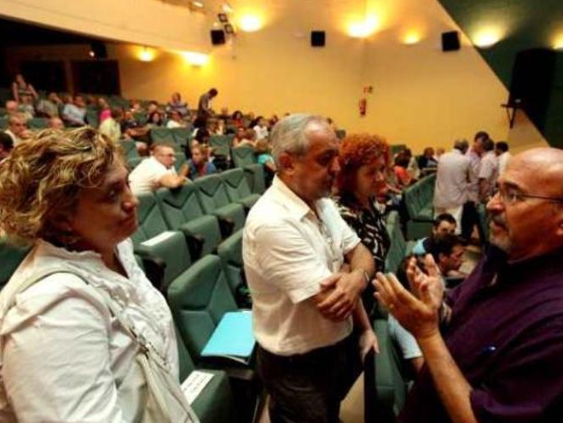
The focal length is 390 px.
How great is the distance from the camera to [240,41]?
11.2m

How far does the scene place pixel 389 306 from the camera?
105 cm

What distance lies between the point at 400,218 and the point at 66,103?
7061mm

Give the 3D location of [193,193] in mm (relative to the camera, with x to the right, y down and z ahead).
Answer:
(-887, -180, 3978)

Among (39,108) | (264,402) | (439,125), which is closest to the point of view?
(264,402)

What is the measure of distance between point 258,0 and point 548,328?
11628 millimetres

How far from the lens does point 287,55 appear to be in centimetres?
1094

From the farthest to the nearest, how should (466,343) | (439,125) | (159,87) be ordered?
1. (159,87)
2. (439,125)
3. (466,343)

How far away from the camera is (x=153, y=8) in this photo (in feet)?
31.4

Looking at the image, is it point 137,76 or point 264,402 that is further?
point 137,76

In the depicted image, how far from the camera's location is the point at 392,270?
258cm

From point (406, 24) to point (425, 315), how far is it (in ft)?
34.2

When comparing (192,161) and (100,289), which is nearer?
(100,289)

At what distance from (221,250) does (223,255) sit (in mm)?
32

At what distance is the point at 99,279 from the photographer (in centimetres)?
79

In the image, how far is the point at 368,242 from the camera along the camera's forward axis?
1.69m

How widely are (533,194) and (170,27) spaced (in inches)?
428

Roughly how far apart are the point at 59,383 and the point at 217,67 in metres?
11.9

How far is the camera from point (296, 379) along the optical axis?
1.30m

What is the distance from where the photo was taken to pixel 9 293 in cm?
70

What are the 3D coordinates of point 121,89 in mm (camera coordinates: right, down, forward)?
(-5109, -3901, 12689)

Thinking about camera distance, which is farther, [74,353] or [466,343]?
[466,343]

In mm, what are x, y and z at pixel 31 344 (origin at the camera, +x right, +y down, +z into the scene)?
(-398, 213, 638)
